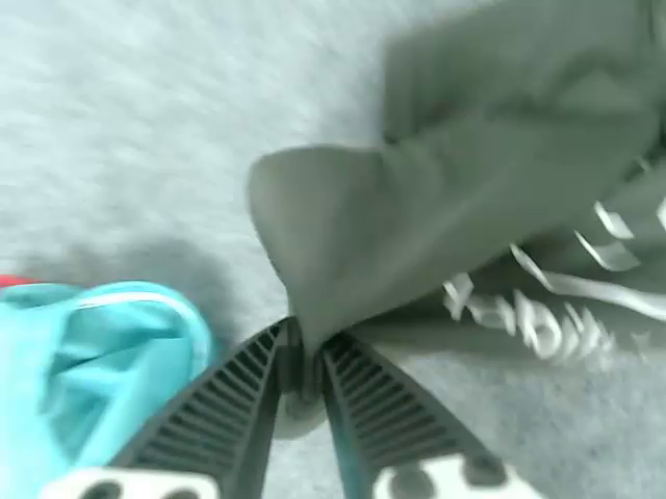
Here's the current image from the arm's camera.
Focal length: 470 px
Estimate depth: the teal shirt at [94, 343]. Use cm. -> 24.8
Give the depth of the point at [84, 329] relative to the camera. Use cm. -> 24.6
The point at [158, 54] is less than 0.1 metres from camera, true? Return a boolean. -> False
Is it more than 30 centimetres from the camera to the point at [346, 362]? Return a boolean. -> False
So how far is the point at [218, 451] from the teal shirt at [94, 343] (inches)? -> 7.7
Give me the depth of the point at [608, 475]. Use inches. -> 9.7
